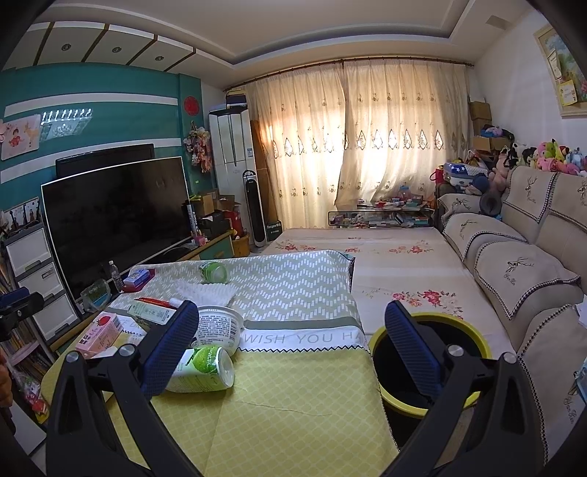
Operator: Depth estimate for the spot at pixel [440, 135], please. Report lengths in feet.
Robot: 6.9 ft
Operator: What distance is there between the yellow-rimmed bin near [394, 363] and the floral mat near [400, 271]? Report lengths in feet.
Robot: 3.9 ft
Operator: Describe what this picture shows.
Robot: A robot gripper reaches over a cloth-covered table holding several containers in a living room with a sofa, a television and closed curtains.
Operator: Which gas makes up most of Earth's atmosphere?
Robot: Nitrogen
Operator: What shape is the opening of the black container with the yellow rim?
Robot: Its opening is round.
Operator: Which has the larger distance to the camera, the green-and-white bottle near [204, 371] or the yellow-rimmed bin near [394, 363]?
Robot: The yellow-rimmed bin
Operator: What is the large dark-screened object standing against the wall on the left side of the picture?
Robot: A television
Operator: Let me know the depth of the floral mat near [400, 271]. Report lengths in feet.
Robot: 4.7 ft
